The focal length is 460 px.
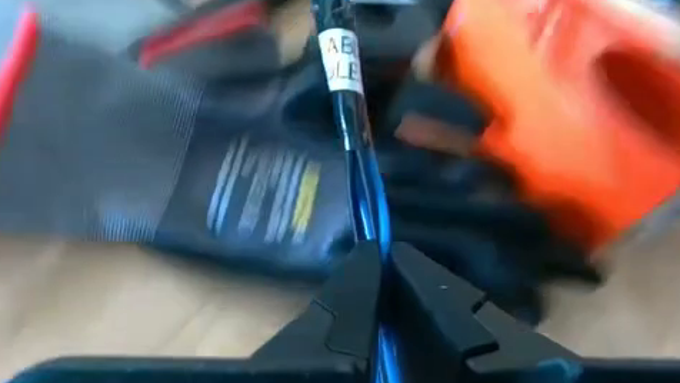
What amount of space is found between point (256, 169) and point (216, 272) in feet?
0.15

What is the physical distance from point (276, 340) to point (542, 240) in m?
0.15

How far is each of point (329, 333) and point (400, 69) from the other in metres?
0.19

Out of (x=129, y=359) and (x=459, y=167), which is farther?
(x=459, y=167)

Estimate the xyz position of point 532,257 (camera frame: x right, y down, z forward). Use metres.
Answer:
(0.076, 0.026, 0.184)

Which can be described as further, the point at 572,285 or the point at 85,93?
the point at 572,285

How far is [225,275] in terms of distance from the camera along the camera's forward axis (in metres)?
0.18

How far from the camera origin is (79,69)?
7.03 inches

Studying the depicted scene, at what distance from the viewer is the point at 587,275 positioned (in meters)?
0.20

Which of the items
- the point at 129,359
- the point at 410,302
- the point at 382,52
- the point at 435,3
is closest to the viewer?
the point at 129,359

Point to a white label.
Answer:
(340, 57)

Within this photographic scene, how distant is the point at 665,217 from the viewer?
0.21 metres

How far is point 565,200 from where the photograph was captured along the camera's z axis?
0.21m

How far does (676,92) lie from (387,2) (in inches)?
5.99

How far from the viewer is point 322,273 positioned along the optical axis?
176 mm

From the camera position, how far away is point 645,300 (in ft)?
0.69

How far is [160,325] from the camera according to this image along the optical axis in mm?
169

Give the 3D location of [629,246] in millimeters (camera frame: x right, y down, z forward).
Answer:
(142, 27, 228)
